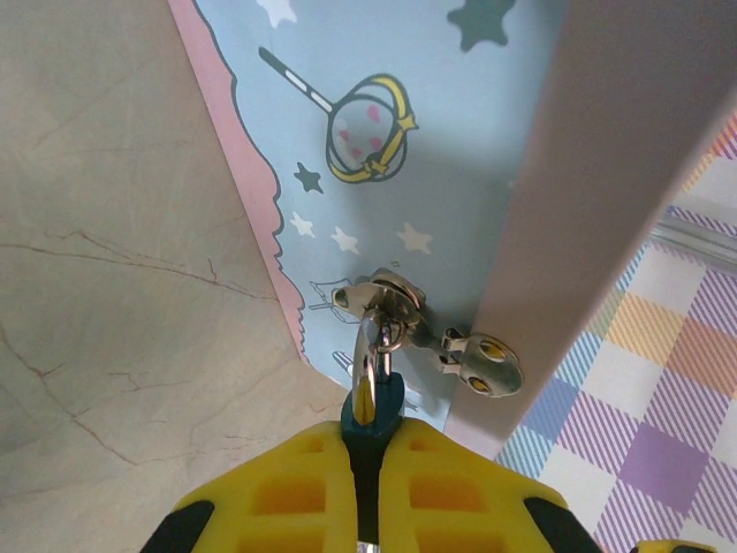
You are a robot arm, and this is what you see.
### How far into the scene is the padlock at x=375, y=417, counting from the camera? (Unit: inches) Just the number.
3

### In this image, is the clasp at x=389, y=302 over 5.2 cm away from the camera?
Yes.

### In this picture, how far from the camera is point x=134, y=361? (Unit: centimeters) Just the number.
10

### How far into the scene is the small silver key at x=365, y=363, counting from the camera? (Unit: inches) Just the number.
3

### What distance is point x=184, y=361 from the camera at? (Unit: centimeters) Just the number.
11

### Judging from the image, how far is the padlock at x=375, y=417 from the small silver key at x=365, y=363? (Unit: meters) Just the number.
0.01

